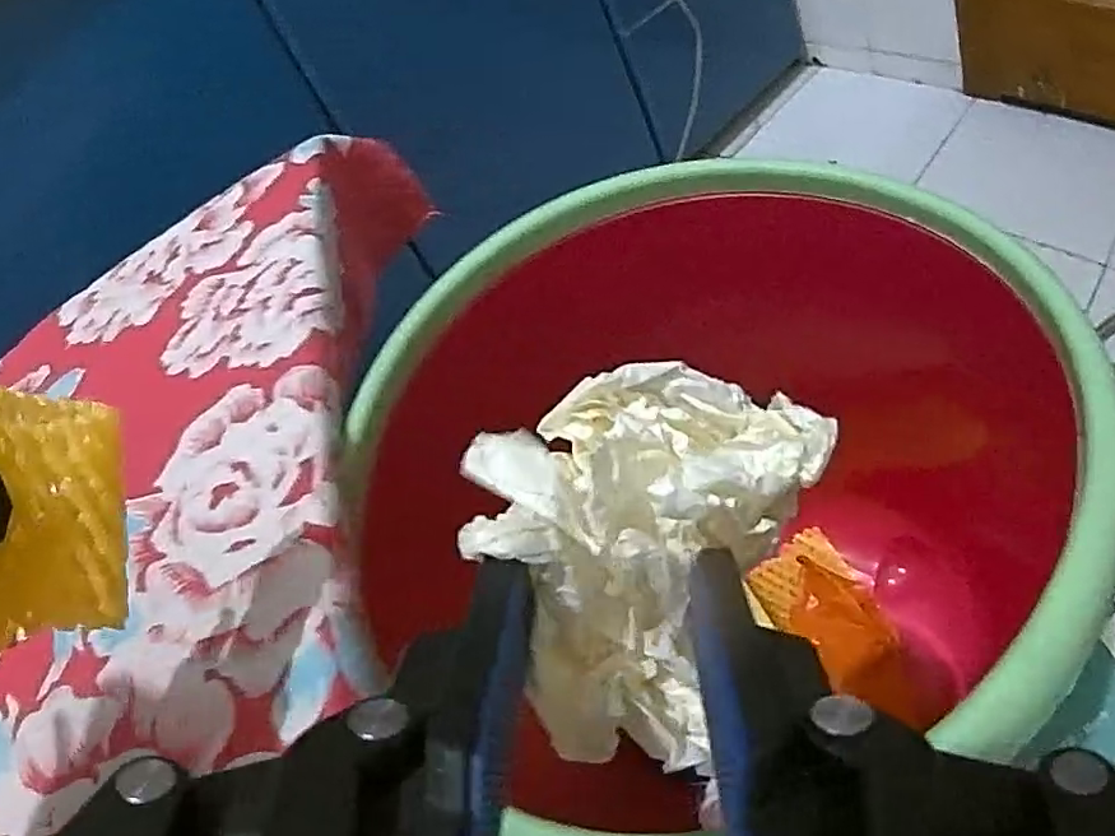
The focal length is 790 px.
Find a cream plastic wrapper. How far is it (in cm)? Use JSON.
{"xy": [670, 467], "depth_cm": 12.7}
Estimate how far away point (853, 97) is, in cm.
117.8
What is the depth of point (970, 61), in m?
1.025
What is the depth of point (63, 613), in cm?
13.6
